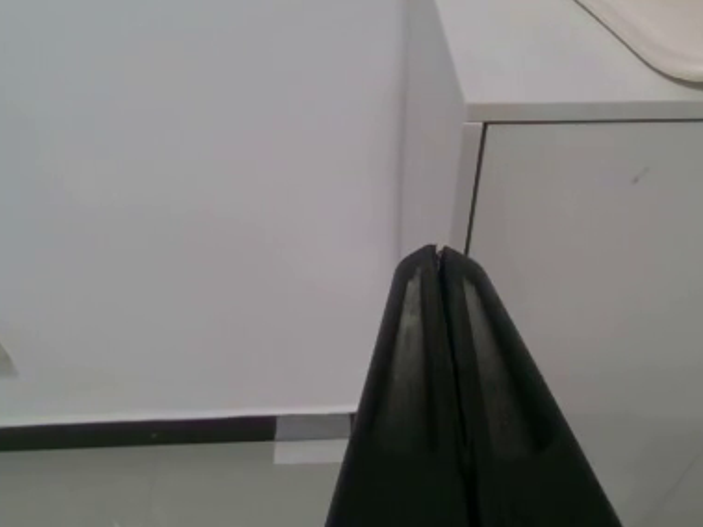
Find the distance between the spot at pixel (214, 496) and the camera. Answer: 1.006 m or so.
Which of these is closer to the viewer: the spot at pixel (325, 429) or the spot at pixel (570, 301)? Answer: The spot at pixel (570, 301), it seems.
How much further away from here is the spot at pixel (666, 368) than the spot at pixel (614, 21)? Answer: 0.116 m.
